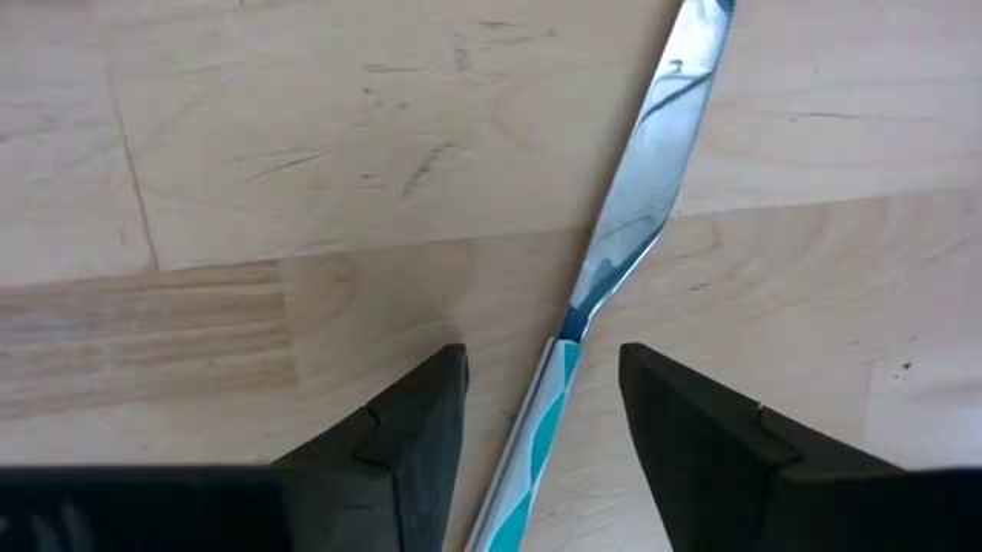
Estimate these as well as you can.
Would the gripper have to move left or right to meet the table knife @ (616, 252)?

Right

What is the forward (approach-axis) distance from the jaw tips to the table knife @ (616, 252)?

13 mm

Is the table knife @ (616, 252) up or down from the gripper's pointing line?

Up

